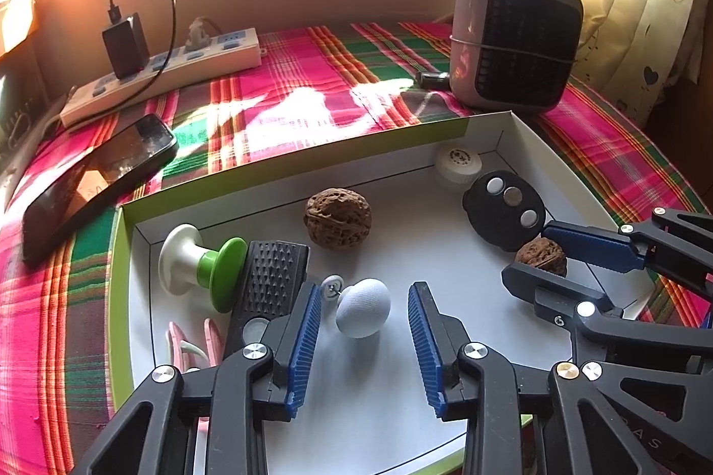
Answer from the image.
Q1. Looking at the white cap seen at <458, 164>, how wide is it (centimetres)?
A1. 2.6 cm

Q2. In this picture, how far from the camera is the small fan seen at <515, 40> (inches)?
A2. 7.6 in

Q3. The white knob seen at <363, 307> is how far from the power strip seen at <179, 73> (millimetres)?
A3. 299 mm

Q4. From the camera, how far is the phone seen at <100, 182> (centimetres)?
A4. 16.6 cm

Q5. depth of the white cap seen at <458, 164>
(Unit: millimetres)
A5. 171 mm

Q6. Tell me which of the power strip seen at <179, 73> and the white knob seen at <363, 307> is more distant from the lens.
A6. the power strip

